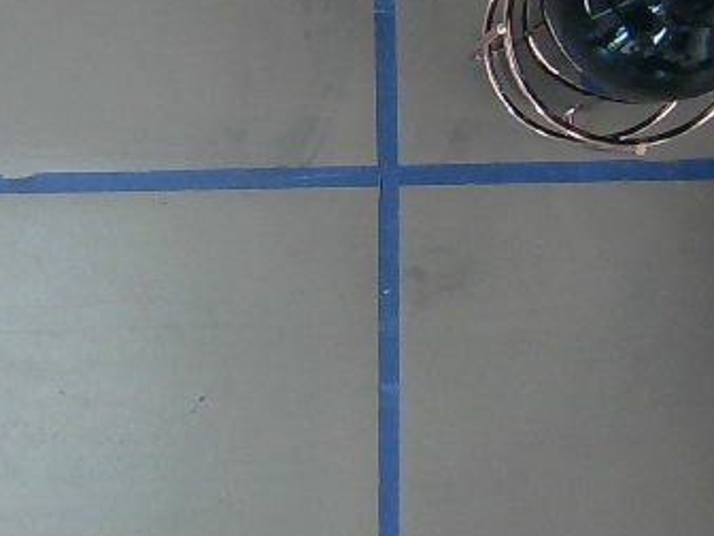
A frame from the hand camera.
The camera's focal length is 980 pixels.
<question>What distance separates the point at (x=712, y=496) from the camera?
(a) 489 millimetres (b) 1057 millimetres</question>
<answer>(a)</answer>
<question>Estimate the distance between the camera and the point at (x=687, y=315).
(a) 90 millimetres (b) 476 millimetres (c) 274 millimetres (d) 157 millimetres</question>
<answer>(b)</answer>
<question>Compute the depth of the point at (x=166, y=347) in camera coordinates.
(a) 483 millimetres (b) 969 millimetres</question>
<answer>(a)</answer>
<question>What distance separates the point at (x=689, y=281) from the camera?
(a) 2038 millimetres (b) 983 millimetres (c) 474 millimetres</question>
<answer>(c)</answer>
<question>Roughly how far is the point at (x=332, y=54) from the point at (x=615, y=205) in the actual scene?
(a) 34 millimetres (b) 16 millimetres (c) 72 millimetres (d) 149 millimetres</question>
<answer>(d)</answer>
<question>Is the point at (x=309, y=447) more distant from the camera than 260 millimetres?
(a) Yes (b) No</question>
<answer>(a)</answer>
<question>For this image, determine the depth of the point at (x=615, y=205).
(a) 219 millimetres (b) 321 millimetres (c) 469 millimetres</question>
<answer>(c)</answer>
